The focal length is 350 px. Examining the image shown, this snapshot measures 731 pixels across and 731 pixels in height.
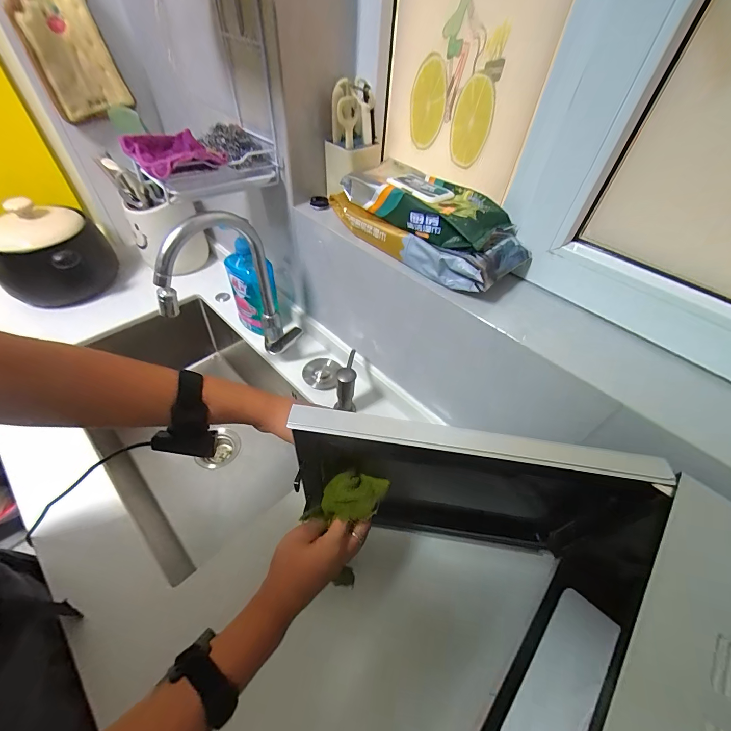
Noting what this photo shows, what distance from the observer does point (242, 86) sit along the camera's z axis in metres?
0.557

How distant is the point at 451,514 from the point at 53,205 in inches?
43.31

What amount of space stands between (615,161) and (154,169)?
1.948 ft

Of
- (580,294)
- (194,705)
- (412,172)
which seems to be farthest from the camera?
(412,172)

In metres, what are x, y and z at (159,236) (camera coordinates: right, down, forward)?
(-0.518, -0.325, 0.868)

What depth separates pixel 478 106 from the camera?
0.502 metres

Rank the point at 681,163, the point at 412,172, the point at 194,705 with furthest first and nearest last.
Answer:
the point at 412,172, the point at 681,163, the point at 194,705

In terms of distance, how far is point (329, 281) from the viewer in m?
0.724

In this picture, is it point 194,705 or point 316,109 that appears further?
point 316,109

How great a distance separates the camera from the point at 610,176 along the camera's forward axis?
1.354 feet

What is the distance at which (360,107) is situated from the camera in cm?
56.8

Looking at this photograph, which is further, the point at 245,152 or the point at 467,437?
the point at 245,152

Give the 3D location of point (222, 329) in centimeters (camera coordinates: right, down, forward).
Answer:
(-42.3, -10.7, 101.8)

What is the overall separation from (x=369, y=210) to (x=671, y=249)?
0.400 metres

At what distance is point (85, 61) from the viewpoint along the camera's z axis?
0.696 m

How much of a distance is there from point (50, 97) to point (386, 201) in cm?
75.8

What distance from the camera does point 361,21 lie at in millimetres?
516

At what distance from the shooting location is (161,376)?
1.256 feet

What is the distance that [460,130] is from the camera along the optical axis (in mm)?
561

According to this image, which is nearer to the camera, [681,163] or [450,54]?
[681,163]

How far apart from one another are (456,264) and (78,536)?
27.88 inches

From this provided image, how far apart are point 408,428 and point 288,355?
49.4 cm

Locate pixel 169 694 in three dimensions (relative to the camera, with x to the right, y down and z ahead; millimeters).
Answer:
(-165, 277, 291)
